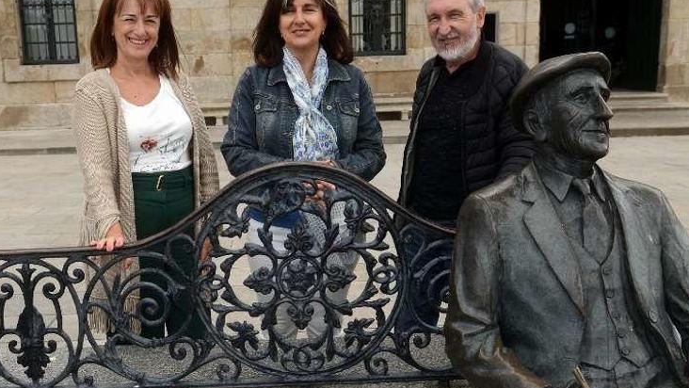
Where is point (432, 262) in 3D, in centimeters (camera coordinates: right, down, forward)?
(34, 26, 285)

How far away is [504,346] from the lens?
2.16 metres

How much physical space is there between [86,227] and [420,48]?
11694 mm

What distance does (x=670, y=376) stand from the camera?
2.10 m

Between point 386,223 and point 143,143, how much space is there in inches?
41.7

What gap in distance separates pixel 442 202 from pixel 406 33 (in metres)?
11.4

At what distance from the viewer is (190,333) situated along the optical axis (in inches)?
134

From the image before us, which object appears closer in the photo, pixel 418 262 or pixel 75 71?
pixel 418 262

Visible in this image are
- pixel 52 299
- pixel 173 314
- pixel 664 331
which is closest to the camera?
pixel 664 331

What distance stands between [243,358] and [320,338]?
30 cm

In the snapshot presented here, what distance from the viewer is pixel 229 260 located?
9.19ft

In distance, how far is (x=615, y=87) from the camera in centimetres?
1708

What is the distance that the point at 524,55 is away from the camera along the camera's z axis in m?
14.3

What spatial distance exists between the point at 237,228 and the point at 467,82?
1097 millimetres

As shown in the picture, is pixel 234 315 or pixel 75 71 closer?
pixel 234 315

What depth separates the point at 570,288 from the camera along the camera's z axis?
2050 mm

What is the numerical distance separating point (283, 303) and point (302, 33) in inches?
43.0

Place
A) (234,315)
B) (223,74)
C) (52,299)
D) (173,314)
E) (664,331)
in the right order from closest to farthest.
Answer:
1. (664,331)
2. (52,299)
3. (173,314)
4. (234,315)
5. (223,74)

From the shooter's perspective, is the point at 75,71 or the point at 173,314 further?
the point at 75,71

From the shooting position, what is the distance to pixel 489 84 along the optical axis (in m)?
2.97

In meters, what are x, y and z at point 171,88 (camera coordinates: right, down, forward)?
(-0.74, -0.45, 3.21)

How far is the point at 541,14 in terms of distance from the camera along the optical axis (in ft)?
57.8

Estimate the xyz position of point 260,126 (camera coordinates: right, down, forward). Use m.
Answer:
(-0.35, -0.28, 3.12)
